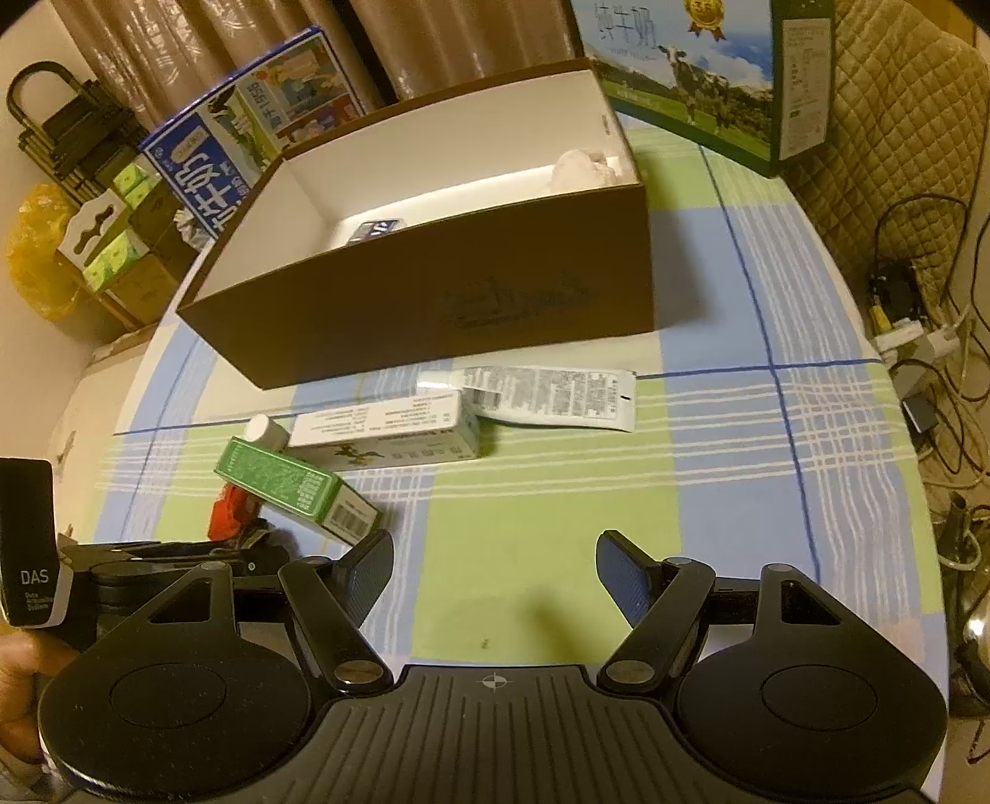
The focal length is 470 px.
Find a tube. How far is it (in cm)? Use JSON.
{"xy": [520, 394], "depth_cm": 29.5}
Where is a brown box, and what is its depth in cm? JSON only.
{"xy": [493, 263], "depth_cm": 25.4}
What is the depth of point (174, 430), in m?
0.41
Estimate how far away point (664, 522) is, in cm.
23.9
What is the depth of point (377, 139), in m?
0.40
